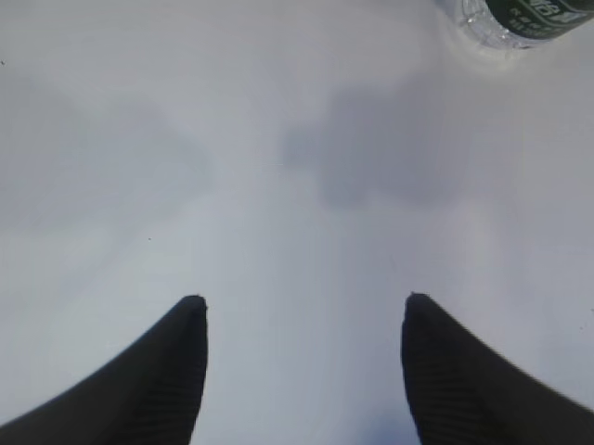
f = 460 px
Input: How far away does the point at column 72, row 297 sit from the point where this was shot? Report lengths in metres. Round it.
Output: 0.25 metres from the camera.
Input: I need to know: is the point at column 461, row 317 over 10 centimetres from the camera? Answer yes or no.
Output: Yes.
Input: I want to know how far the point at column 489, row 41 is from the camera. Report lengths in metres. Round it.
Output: It's about 0.25 metres away.
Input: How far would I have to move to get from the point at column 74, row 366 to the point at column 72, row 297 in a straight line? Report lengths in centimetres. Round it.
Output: Just about 4 centimetres.
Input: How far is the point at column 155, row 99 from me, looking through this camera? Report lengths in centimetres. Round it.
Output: Around 25 centimetres.
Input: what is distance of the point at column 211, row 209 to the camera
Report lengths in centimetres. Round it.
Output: I'd estimate 25 centimetres.
